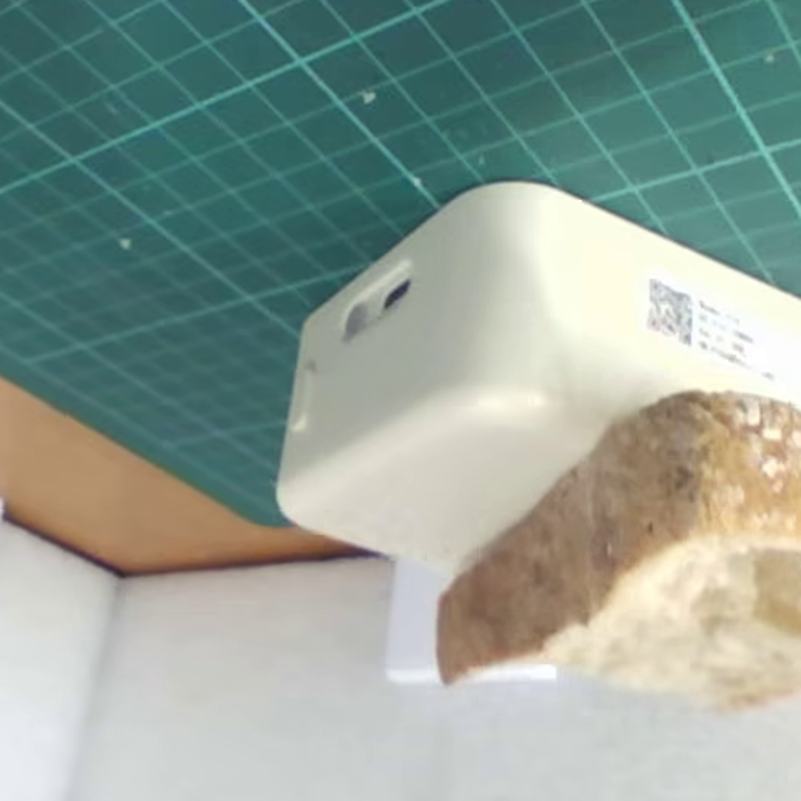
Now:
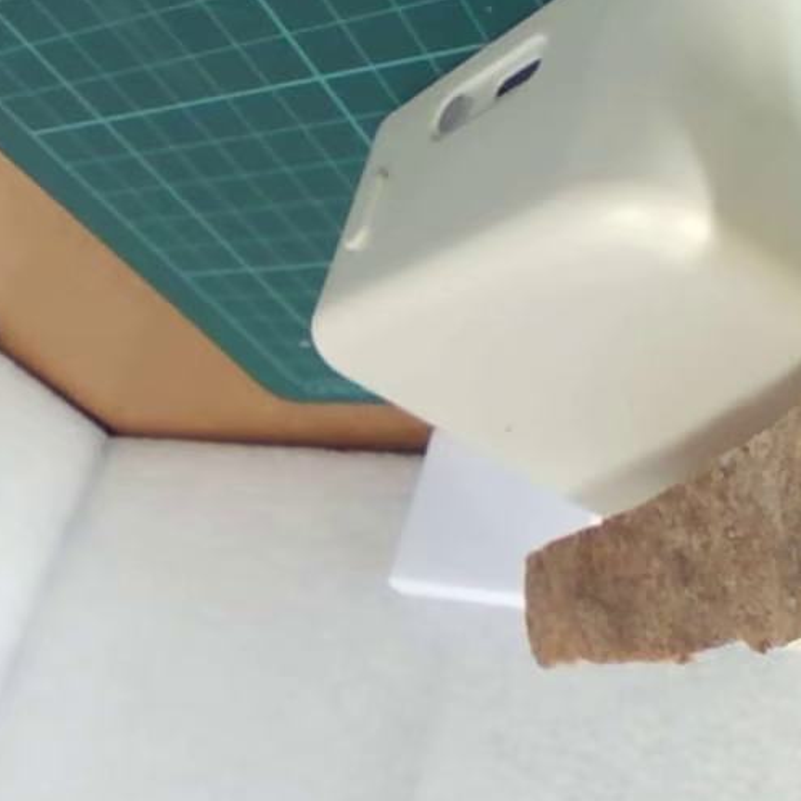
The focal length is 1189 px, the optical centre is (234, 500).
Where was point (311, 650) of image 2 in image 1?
[332, 747]
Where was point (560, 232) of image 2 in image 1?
[444, 414]
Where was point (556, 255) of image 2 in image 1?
[445, 429]
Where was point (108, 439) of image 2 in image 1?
[120, 581]
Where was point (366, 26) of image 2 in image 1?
[277, 262]
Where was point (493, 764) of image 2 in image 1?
out of view
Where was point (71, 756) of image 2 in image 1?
out of view
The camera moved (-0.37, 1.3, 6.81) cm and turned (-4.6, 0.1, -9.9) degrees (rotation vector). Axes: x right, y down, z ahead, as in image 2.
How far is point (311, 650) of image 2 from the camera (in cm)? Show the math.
Match in image 1: (332, 747)
Lens distortion: small
With the camera's turn undone = (332, 747) rotated by (4.6, -0.1, 9.9) degrees = (293, 662)
Parallax in x = 293 - 311 = -18 px
Pixels from centre = 293 - 234 = 59 px
Depth = (focal length * move right - pixels from centre * move ahead) / parallax = (1189 * (-0.37) - 59 * 6.81) / (-18) = (-439.93 - 401.79) / (-18) = -841.72 / (-18) = 46.8 cm
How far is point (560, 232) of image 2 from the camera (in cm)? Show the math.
Match in image 1: (444, 414)
Lens distortion: small
With the camera's turn undone = (444, 414) rotated by (4.6, -0.1, 9.9) degrees = (464, 355)
Parallax in y = 355 - 232 = 123 px
Pixels from centre = 355 - 500 = -145 px
Depth = (focal length * move down - pixels from centre * move ahead) / parallax = (1189 * 1.3 - (-145) * 6.81) / 123 = (1545.7 - (-987.45)) / 123 = 2533.15 / 123 = 20.6 cm
